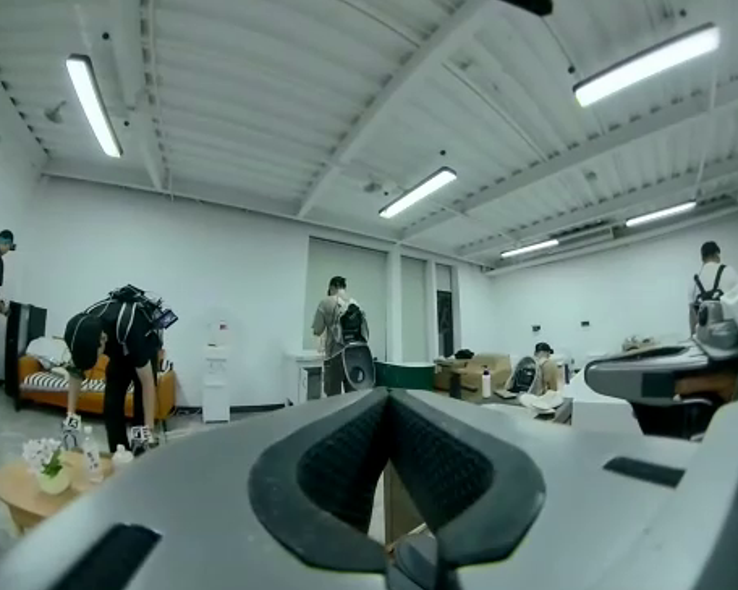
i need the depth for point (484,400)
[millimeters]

Approximately 1117 millimeters.

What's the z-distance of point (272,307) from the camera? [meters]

Approximately 3.094 meters.

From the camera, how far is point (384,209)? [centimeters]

Approximately 274.2 centimeters.

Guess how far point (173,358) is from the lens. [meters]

Approximately 2.403 meters.

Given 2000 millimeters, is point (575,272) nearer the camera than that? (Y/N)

N.

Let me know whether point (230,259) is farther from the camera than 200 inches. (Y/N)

N.

